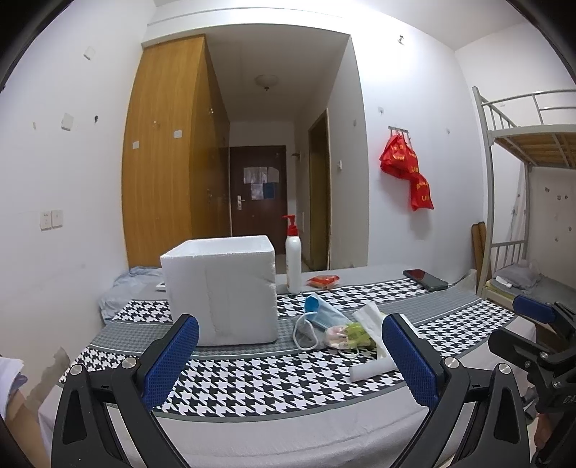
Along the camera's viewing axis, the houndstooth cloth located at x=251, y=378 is 27.0 cm out.
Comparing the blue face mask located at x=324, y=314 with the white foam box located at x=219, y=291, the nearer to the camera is the white foam box.
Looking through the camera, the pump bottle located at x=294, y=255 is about 54.1 cm away.
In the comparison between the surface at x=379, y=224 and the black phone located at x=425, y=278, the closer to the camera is the black phone located at x=425, y=278.
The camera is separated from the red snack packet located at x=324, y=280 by 59.0 cm.
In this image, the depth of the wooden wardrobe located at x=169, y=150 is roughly 130.1 cm.
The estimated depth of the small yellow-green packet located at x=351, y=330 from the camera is 33.2 cm.
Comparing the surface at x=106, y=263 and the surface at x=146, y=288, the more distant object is the surface at x=106, y=263.
